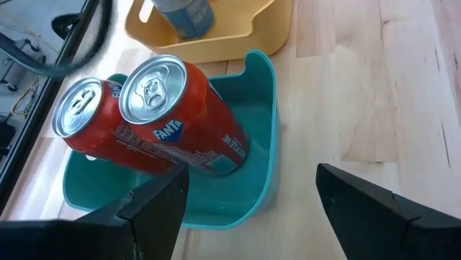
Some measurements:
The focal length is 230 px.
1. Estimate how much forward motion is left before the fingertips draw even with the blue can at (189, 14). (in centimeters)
23.7 centimeters
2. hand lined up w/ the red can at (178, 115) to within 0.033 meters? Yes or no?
No
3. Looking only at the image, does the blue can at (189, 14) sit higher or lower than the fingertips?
Higher
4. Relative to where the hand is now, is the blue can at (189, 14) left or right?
Left
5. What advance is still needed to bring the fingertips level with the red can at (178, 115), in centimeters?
4.6 centimeters
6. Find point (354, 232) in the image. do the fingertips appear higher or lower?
Higher
